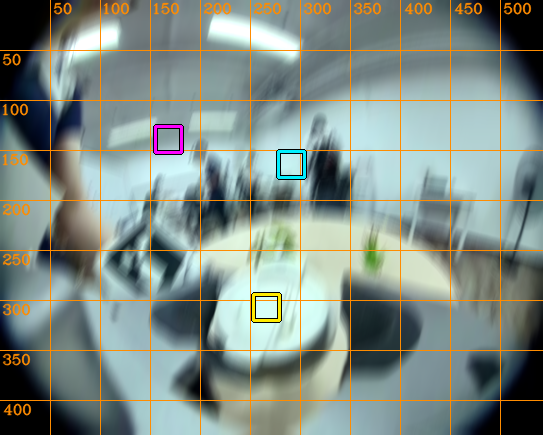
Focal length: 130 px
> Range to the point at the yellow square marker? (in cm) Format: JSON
{"value_cm": 7}
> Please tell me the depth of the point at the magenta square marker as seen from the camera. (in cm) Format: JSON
{"value_cm": 307}
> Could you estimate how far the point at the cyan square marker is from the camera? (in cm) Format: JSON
{"value_cm": 340}
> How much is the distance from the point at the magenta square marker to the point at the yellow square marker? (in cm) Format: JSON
{"value_cm": 517}
